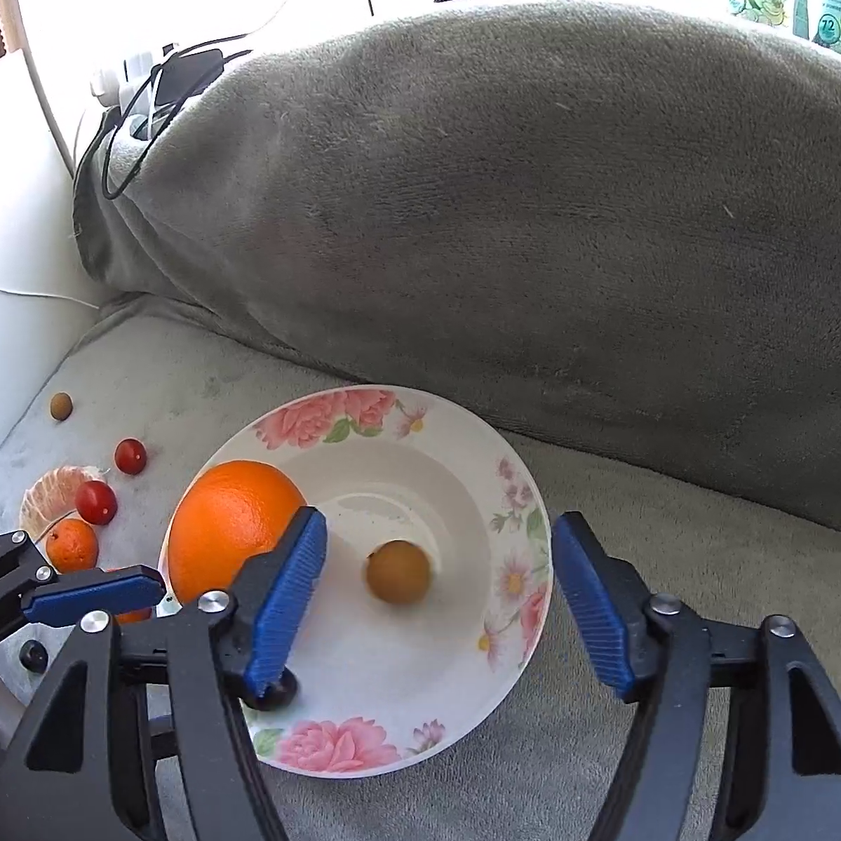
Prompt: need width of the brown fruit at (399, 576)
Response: 1.0 inches.

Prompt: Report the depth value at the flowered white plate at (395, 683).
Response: 5.6 inches.

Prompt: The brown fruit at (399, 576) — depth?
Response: 6.3 inches.

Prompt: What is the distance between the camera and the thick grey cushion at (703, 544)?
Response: 6.4 inches.

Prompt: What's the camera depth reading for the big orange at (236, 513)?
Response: 5.7 inches.

